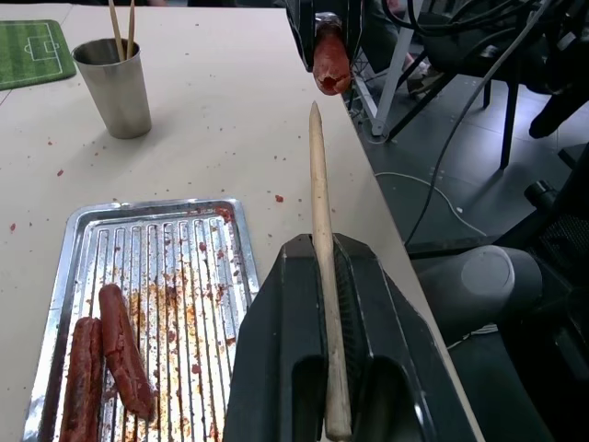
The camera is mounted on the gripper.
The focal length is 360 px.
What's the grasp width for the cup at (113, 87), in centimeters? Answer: about 5.5 cm
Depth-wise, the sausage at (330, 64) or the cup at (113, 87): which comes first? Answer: the sausage
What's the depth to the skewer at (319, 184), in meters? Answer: about 0.111 m
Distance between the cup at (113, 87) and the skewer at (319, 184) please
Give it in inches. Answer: about 12.5 in
